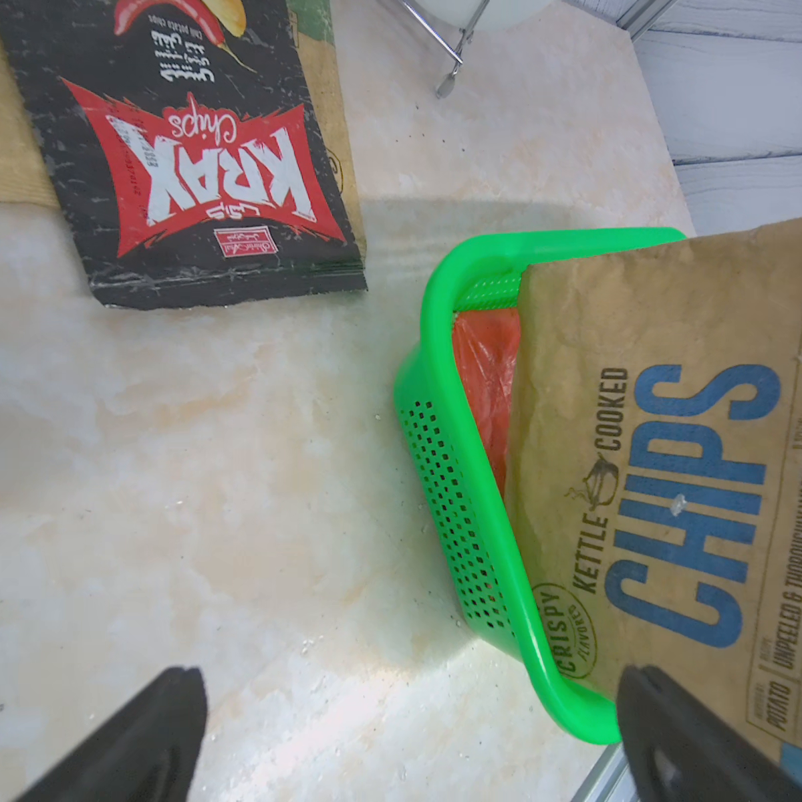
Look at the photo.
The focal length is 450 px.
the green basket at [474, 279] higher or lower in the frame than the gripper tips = higher
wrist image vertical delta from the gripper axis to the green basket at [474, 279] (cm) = 4.3 up
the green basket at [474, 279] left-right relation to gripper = right
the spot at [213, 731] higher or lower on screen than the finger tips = lower
